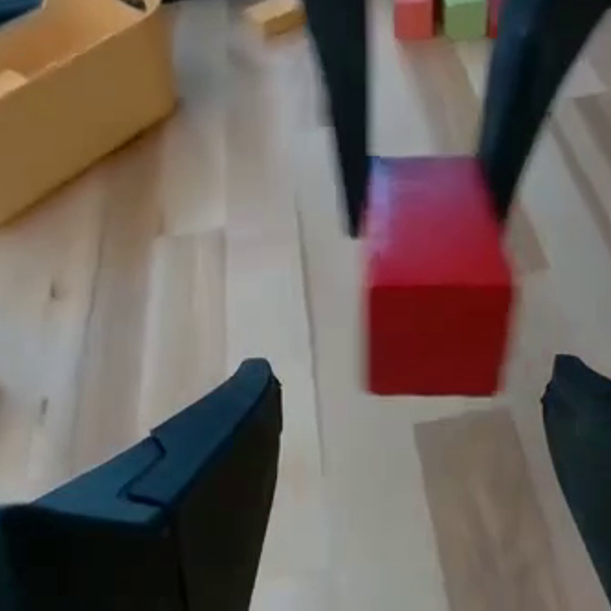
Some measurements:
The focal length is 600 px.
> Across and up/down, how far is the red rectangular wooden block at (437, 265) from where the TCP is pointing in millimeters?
That's 6 mm right and 20 mm up.
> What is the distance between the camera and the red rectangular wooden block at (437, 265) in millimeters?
115 mm, roughly.
